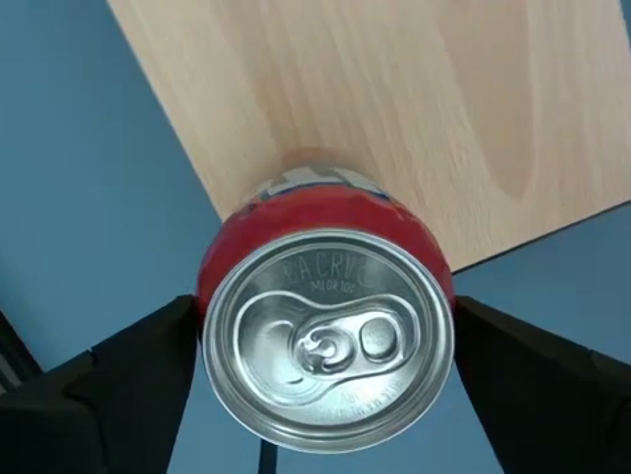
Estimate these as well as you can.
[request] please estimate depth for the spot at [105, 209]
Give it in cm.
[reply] 24.0 centimeters.
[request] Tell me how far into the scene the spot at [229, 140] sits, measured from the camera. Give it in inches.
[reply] 7.8 inches.
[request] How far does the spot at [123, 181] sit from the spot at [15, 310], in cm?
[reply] 11.8 centimeters.
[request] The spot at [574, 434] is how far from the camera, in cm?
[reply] 6.9 centimeters.
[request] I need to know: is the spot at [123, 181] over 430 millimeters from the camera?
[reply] No.
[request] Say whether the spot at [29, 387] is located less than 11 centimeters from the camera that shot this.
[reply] Yes.
